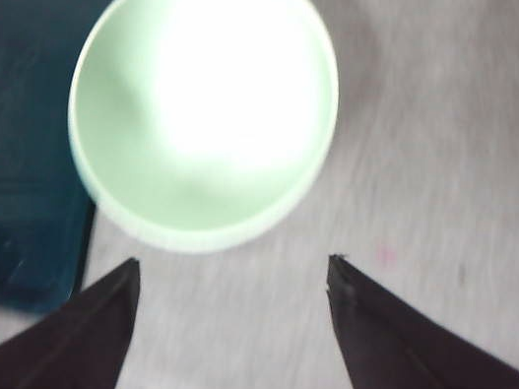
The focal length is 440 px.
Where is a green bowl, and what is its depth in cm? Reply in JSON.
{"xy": [202, 108], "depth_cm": 27.3}
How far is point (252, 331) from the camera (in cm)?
25.3
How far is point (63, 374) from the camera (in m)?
0.079
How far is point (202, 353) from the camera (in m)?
0.259
